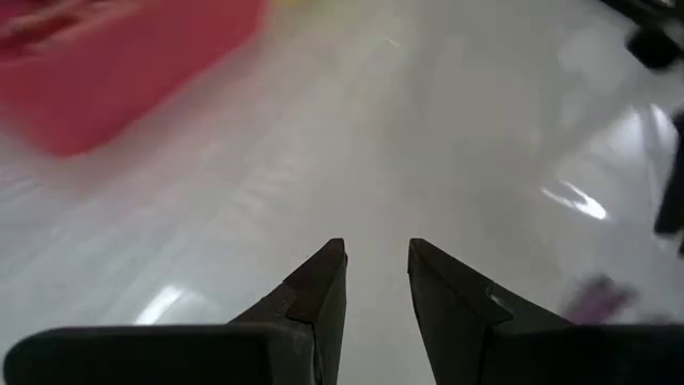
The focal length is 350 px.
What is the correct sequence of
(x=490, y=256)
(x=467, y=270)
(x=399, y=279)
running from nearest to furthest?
(x=467, y=270)
(x=399, y=279)
(x=490, y=256)

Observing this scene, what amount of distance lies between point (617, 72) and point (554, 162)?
0.795 feet

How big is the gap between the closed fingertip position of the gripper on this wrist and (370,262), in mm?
86

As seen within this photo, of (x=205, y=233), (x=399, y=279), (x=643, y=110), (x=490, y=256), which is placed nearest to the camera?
(x=205, y=233)

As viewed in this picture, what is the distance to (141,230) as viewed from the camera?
16.4 cm

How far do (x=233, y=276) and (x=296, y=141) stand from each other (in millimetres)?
92

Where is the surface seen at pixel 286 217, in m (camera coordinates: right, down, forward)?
(-0.032, 0.011, 0.192)

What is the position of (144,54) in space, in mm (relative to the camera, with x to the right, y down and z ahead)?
(-95, -68, 163)

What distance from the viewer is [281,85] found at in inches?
9.35

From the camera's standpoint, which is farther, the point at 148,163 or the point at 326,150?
the point at 326,150

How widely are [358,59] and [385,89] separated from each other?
0.034 meters

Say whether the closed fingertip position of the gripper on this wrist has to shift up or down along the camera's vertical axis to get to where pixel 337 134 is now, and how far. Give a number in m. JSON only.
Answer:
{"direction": "up", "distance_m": 0.061}

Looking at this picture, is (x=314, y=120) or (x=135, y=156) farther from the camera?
(x=314, y=120)

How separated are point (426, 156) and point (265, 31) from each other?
0.500ft

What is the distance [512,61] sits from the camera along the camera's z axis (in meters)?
0.354

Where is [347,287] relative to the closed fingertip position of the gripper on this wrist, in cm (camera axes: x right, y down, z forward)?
(-0.9, 2.8, 7.4)

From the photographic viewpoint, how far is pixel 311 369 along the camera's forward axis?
5.6cm

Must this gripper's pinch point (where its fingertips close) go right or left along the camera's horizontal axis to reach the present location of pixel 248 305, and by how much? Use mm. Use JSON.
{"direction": "left", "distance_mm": 56}

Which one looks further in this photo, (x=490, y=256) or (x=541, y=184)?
(x=541, y=184)

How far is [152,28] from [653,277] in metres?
0.361

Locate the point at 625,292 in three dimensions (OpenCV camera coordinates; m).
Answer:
(0.197, 0.066, 0.240)

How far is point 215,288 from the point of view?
162 millimetres

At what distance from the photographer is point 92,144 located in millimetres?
173

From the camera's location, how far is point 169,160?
0.608 feet

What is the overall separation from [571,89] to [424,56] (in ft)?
0.583

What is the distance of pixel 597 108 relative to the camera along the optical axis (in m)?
0.359

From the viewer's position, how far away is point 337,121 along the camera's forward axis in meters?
0.238
